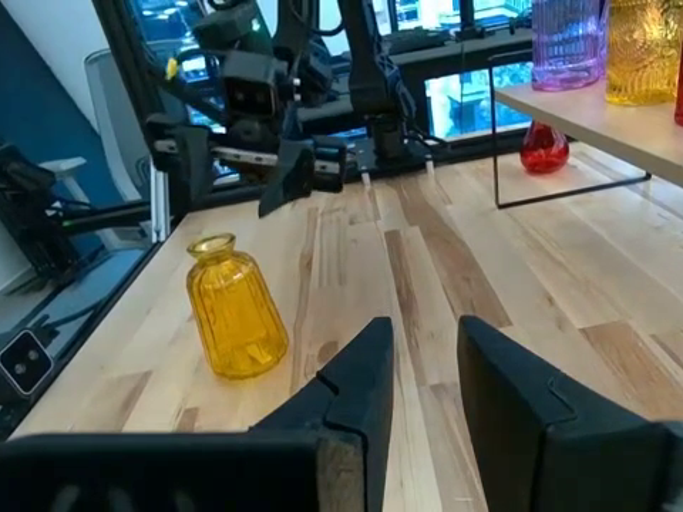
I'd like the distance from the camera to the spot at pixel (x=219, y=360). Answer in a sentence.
Along the camera's viewing axis, the spot at pixel (x=219, y=360) is 375 millimeters out.
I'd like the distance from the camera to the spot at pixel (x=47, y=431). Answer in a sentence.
Along the camera's viewing axis, the spot at pixel (x=47, y=431) is 376 millimeters out.
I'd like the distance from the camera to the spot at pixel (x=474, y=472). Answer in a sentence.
Along the camera's viewing axis, the spot at pixel (x=474, y=472) is 260 millimeters out.
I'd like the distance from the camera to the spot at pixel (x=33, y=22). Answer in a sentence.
Along the camera's viewing axis, the spot at pixel (x=33, y=22) is 2966 millimeters out.
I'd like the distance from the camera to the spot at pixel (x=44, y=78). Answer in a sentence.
Along the camera's viewing axis, the spot at pixel (x=44, y=78) is 3168 millimeters out.
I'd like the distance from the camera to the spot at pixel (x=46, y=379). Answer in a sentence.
Along the camera's viewing axis, the spot at pixel (x=46, y=379) is 424 millimeters out.
